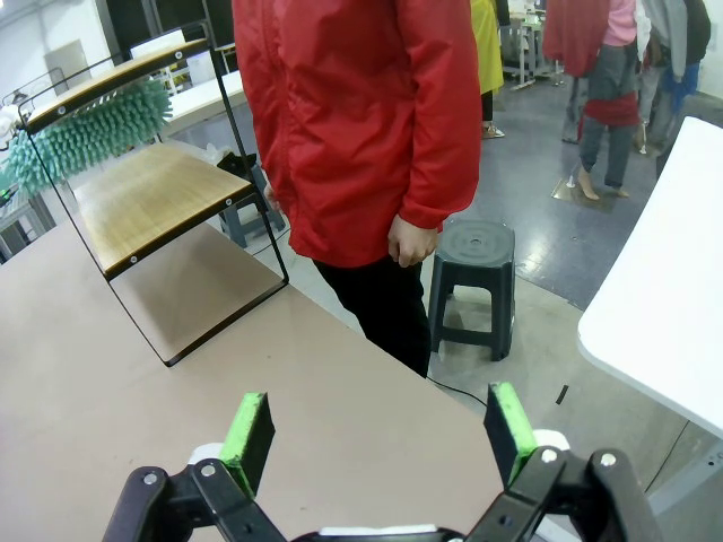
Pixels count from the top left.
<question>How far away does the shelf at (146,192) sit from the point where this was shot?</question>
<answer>51.8 centimeters from the camera.</answer>
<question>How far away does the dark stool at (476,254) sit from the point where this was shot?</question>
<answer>127.2 centimeters from the camera.</answer>
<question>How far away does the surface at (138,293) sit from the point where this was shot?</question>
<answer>61.7 centimeters from the camera.</answer>
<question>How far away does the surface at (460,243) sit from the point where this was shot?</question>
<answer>133.2 centimeters from the camera.</answer>
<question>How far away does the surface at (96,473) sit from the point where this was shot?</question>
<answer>36.7 centimeters from the camera.</answer>
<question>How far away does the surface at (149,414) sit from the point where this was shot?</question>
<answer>42.8 centimeters from the camera.</answer>
